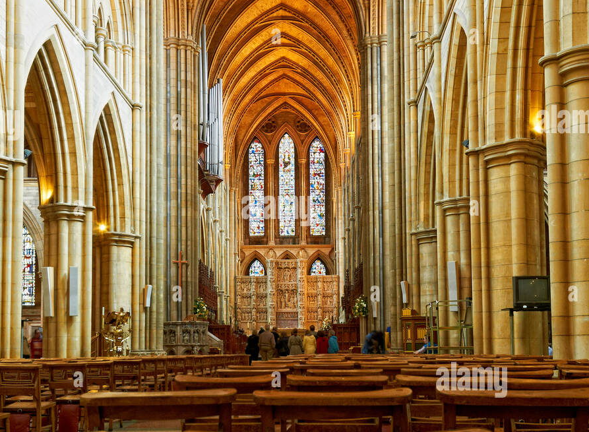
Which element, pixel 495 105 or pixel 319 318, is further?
pixel 319 318

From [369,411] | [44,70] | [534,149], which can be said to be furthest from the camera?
[44,70]

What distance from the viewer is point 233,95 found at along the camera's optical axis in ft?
162

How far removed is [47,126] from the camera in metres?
16.8

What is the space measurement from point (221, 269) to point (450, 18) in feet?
108

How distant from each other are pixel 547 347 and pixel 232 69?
3606 centimetres

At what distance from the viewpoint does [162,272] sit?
946 inches

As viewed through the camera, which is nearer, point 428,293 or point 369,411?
point 369,411

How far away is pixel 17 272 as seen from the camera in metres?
13.1

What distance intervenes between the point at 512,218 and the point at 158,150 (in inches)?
608

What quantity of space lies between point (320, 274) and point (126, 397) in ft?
175

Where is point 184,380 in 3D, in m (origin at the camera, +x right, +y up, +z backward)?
(-0.51, -0.75, -3.48)

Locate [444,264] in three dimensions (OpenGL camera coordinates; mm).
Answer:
(3375, -1099, -17213)

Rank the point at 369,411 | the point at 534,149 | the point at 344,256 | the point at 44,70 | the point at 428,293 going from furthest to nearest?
the point at 344,256 → the point at 428,293 → the point at 44,70 → the point at 534,149 → the point at 369,411

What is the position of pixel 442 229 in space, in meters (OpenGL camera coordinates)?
(3.32, -0.31, -17.28)

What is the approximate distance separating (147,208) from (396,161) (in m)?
7.87

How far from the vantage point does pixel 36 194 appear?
2989cm

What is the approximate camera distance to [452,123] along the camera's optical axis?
16.6m

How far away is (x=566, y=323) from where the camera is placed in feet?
28.6

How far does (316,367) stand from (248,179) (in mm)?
52232

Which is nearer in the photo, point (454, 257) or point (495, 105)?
point (495, 105)

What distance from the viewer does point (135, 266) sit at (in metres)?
21.6

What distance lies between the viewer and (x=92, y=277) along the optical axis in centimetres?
1966
